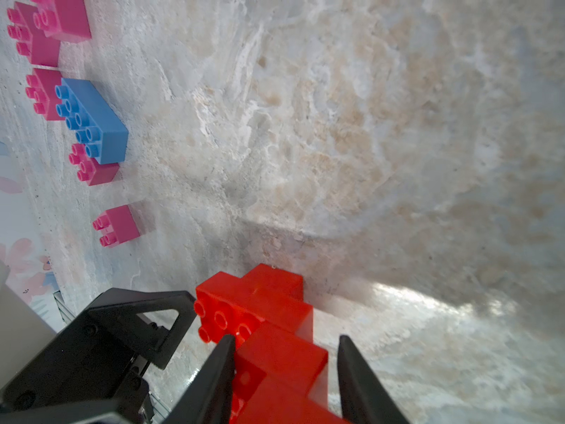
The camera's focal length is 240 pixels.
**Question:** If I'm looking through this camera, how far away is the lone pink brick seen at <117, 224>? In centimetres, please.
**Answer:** 22.7 centimetres

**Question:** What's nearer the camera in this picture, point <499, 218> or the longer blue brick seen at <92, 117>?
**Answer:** point <499, 218>

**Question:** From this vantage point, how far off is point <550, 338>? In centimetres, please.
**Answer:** 8.2 centimetres

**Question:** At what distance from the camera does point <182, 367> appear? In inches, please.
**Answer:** 10.8 inches

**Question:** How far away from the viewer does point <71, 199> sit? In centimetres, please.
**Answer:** 32.3 centimetres

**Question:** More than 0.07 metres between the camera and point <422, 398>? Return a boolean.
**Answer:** true

